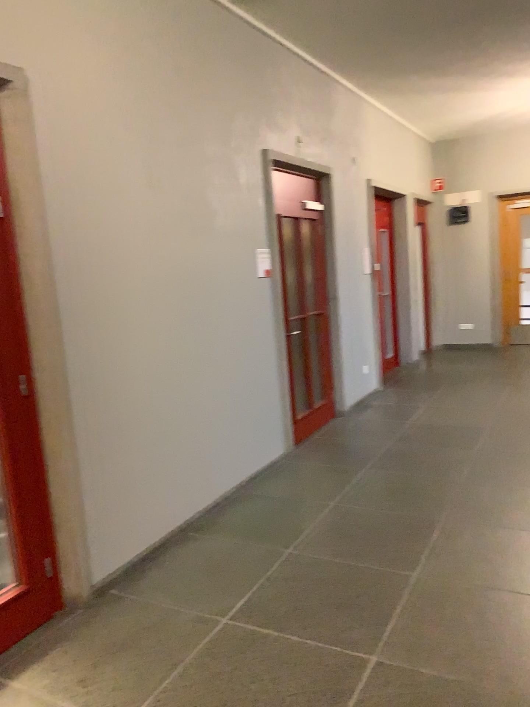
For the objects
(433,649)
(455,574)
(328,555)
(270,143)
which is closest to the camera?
(433,649)

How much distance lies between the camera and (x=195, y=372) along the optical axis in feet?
12.5

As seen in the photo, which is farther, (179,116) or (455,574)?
(179,116)

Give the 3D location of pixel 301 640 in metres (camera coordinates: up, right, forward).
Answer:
(-1.21, 0.15, 2.41)

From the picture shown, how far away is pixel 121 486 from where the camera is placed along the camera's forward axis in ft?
10.3

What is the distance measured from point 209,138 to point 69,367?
1.98 m

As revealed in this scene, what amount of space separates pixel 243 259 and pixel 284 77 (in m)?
1.77

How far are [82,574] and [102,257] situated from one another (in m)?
1.58

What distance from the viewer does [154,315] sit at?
3.43 metres

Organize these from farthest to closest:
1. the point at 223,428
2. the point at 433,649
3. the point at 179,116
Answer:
the point at 223,428, the point at 179,116, the point at 433,649

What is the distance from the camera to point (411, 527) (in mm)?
3361

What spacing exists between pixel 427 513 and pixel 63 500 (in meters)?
2.09

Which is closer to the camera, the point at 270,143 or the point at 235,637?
the point at 235,637

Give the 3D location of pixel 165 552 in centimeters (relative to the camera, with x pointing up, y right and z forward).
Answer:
(-115, -55, 326)

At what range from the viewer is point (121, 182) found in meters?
3.16

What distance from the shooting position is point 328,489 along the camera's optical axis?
13.3 feet

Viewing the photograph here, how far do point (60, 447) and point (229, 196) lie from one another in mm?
2249

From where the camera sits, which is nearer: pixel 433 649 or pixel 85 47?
pixel 433 649

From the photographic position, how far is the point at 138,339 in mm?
3291

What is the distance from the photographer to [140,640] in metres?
2.49

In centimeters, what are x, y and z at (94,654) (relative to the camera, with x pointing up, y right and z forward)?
(-127, -70, 242)

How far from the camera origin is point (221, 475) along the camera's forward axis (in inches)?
159

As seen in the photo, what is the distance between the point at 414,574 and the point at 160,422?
5.30ft
